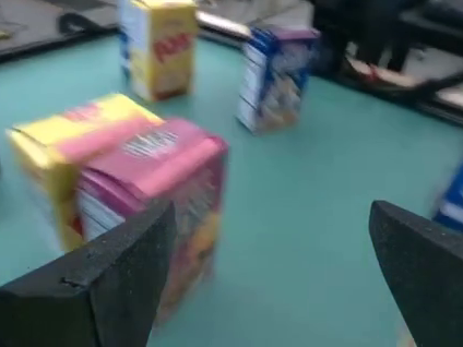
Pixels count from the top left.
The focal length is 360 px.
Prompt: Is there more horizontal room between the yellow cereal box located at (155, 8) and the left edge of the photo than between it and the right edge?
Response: no

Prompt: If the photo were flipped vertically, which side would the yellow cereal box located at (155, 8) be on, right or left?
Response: left

